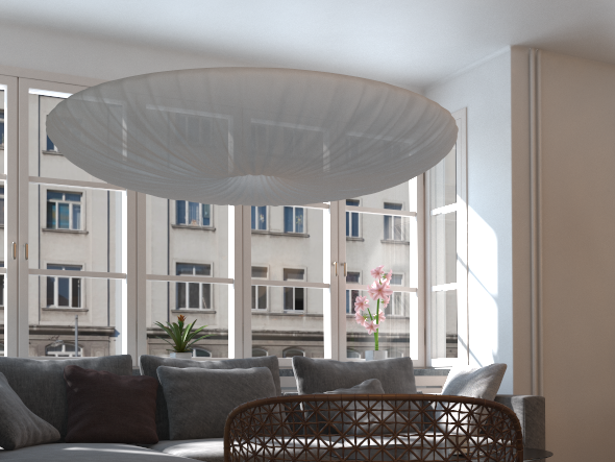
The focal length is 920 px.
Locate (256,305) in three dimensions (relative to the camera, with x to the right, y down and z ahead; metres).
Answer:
(-3.04, 4.45, 55.39)

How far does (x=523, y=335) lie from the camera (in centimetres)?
563

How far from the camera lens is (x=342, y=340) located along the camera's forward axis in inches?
241

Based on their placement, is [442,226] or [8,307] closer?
[8,307]

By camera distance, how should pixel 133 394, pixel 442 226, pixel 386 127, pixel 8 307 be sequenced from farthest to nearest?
1. pixel 442 226
2. pixel 8 307
3. pixel 133 394
4. pixel 386 127

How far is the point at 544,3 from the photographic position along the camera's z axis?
5.25 m

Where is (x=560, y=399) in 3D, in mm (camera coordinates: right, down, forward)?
(1589, 1055, 5693)

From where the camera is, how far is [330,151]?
3.01m

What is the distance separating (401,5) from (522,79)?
1.06 meters

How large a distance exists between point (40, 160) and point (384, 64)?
5572 centimetres

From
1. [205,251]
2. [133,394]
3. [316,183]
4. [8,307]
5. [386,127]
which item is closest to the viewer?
[386,127]

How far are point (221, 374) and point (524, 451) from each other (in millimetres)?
1996

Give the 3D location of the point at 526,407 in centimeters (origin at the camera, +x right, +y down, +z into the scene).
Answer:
(118, 94, 487)

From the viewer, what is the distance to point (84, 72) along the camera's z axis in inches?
222

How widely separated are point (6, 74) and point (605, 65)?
3.73 metres

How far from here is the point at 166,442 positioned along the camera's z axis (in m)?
4.52

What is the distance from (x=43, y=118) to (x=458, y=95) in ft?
185

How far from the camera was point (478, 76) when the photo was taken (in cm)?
614

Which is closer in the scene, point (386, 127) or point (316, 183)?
point (386, 127)

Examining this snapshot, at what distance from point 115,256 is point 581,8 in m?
54.8

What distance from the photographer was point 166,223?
56481mm

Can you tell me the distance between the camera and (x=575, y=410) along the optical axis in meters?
5.74

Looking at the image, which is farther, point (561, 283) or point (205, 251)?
point (205, 251)
